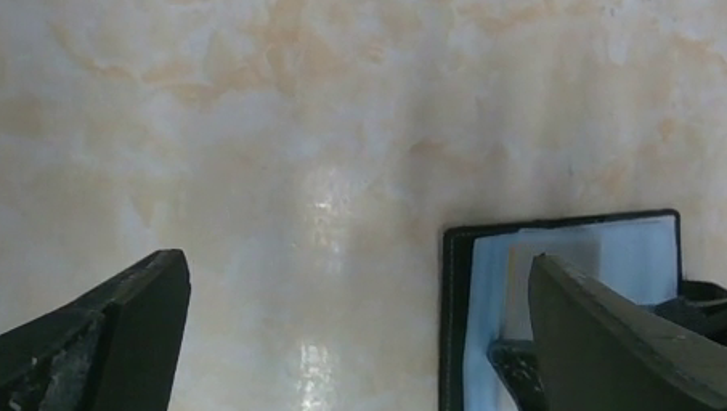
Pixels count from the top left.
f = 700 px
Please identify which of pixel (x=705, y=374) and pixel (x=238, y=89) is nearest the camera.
pixel (x=705, y=374)
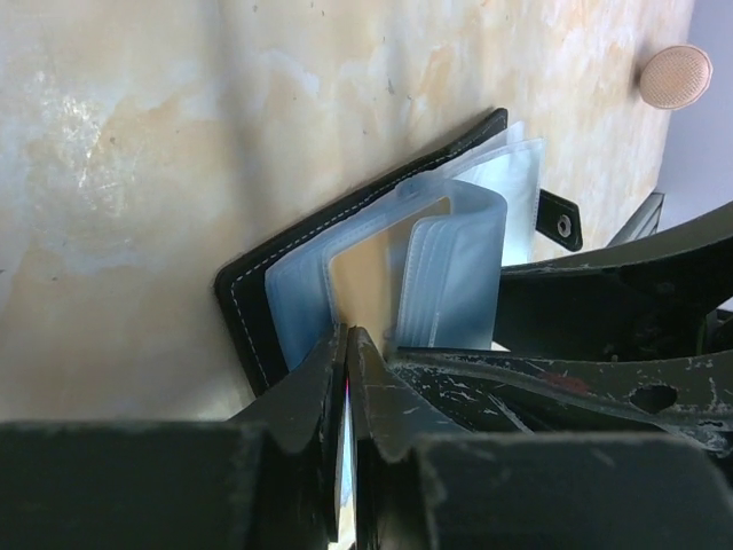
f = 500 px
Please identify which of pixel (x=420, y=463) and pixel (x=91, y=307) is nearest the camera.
pixel (x=420, y=463)
